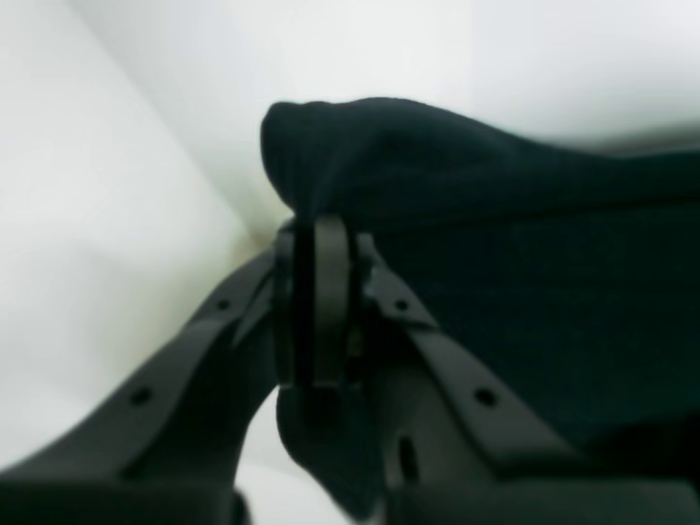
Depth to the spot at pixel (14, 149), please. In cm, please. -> Approximately 36.6 cm
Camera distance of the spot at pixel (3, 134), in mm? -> Approximately 357 mm
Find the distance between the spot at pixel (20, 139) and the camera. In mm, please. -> Approximately 370 mm
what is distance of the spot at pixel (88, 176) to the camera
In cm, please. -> Approximately 43.7 cm
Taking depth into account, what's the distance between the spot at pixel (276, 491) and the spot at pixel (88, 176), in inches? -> Approximately 17.1 in
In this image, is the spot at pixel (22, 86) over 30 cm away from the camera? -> Yep
